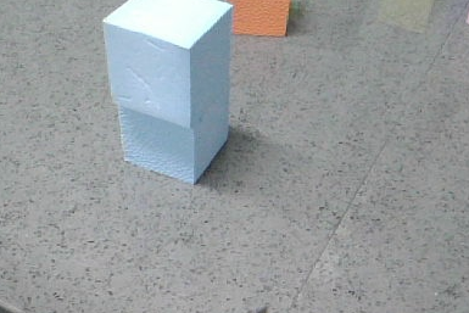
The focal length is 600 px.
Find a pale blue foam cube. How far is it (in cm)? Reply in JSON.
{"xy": [169, 35], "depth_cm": 35.5}
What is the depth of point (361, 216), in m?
0.43
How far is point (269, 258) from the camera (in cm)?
39.7
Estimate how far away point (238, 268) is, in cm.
39.1
